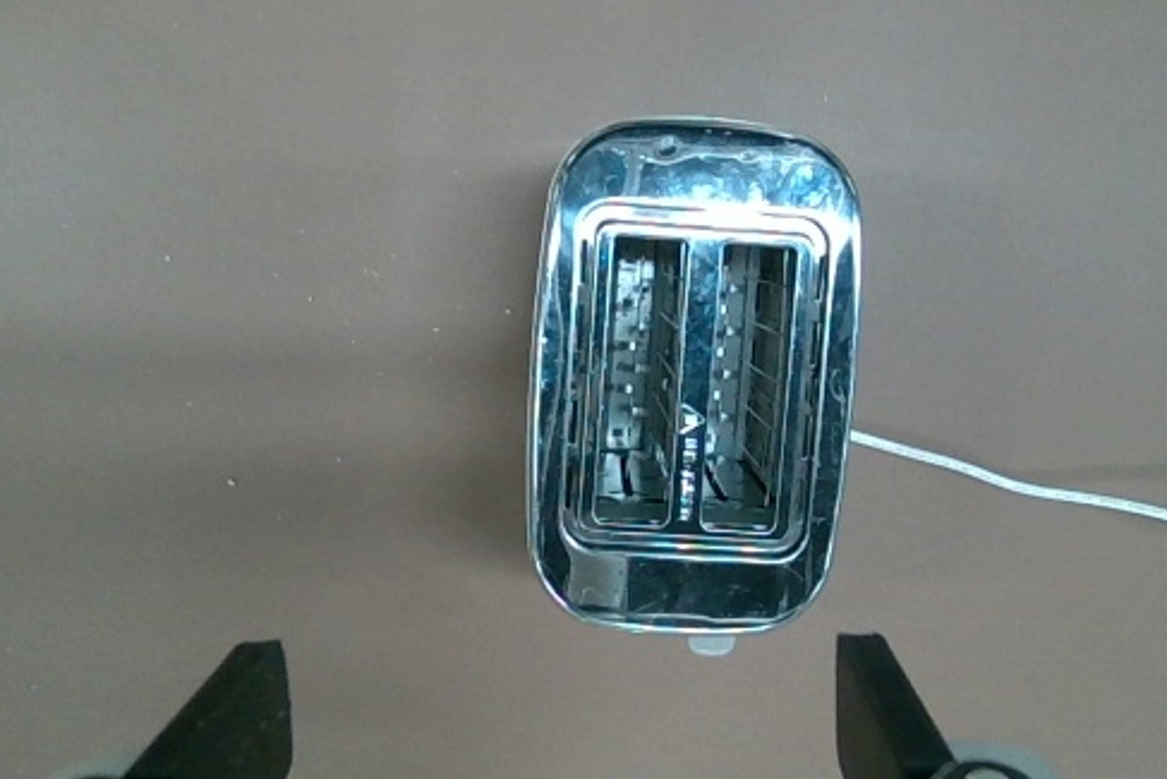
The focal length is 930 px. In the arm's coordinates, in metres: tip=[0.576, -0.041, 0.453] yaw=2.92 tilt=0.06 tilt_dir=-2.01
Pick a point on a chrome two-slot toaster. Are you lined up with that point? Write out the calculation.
Chrome two-slot toaster: pixel (696, 387)
Spot straight below the gripper: (589, 406)
Offset right in the image ≈ 0.050 m
Offset up in the image ≈ 0.008 m
Image right, in the arm's axes = (cos(yaw), sin(yaw)) = (cos(2.92), sin(2.92)) = (-0.976, 0.220)
Image up, in the arm's axes = (-sin(yaw), cos(yaw)) = (-0.220, -0.976)
Move = offset right * image right + offset up * image up = 0.050 * (-0.976, 0.220) + 0.008 * (-0.220, -0.976) = (-0.051, 0.003) m
Target = tip + move = (0.576, -0.041) + (-0.051, 0.003) = (0.525, -0.038) m
Length of the move = sqrt((-0.051)^2 + 0.003^2) = 0.051 m
Lined up (within 0.02 m)? 0.051 >= 0.02, so no
